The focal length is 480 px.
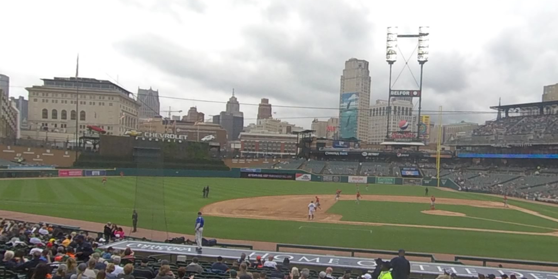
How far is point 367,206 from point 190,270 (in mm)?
32947

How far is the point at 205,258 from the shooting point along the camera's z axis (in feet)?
56.4

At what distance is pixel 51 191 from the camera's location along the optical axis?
45.3 metres

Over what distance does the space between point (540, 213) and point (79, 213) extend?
37607 mm

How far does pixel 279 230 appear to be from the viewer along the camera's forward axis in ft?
93.2

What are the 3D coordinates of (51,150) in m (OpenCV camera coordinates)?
(-35.54, 2.00, 78.25)

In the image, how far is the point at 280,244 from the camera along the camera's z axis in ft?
76.7

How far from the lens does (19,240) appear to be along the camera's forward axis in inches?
666

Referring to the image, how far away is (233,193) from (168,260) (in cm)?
3464

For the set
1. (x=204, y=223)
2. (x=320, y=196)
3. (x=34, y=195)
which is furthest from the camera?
(x=320, y=196)

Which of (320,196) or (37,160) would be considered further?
(37,160)

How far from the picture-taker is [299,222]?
3179cm

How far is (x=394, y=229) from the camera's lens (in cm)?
2961

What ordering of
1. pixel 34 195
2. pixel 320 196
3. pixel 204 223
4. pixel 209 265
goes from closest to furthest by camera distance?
pixel 209 265
pixel 204 223
pixel 34 195
pixel 320 196

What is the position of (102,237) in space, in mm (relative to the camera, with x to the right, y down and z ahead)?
(-7932, 4518, 21982)

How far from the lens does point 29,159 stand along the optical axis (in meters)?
75.1

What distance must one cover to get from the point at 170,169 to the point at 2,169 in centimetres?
2231

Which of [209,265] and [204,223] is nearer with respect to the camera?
[209,265]

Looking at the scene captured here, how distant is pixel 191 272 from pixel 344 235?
1630cm

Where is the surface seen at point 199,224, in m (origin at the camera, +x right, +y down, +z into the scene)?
(-3.45, 3.79, 21.05)

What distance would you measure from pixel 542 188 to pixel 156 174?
5257cm

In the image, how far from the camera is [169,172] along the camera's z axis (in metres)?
72.7
